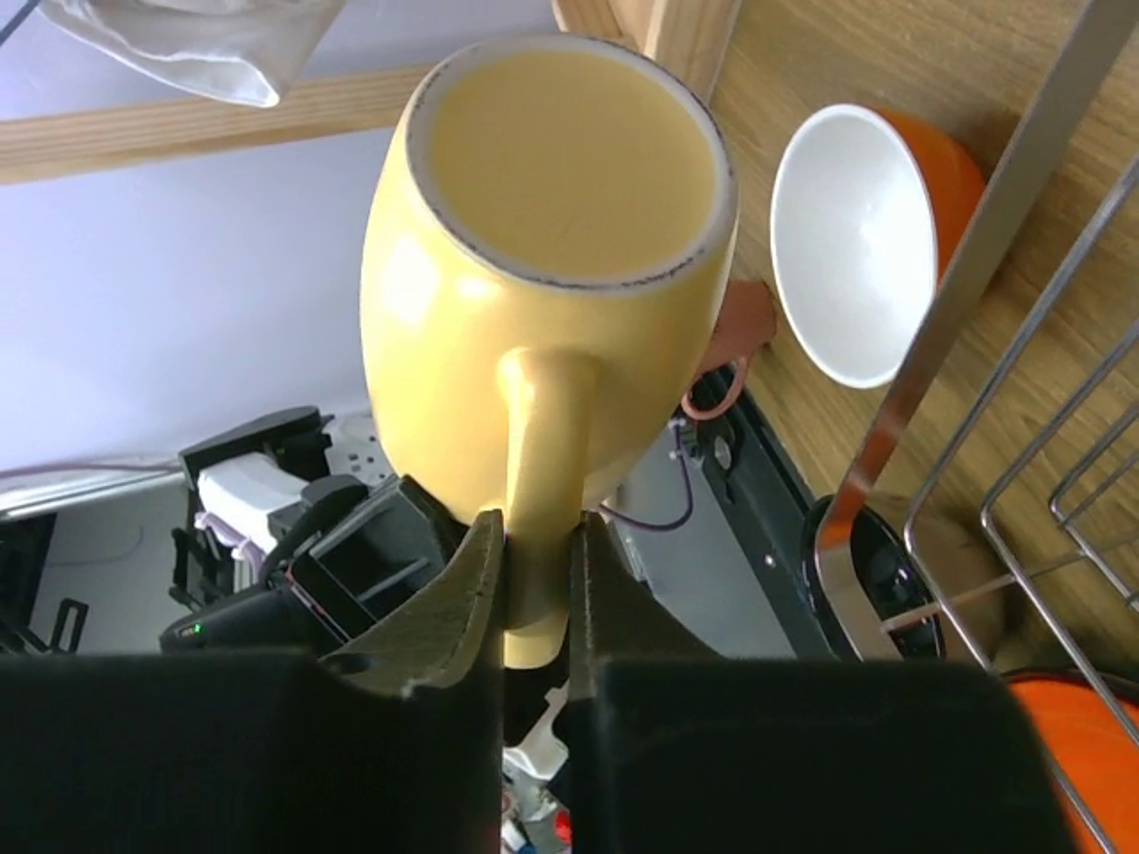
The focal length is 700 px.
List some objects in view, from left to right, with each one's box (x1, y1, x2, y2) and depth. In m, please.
orange bowl: [771, 105, 984, 388], 0.330 m
brown mug: [803, 493, 1006, 662], 0.303 m
metal dish rack: [815, 0, 1139, 751], 0.134 m

